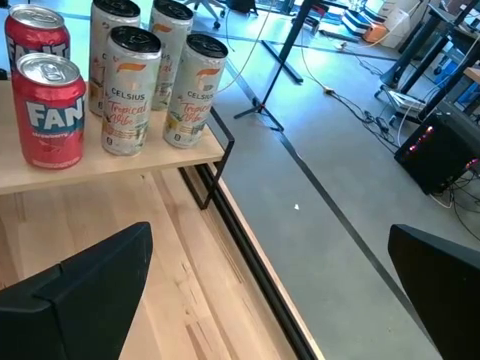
**Which direction, right or left, is a sideways-moving arm going if it passes over the dark-topped can at [205, 51] before the red can at [36, 31]?
[A] left
[B] right**
A

**If I push the red can at [36, 31] from its right side, will it move toward the centre or away from the centre of the photo?
[A] away from the centre
[B] toward the centre**
A

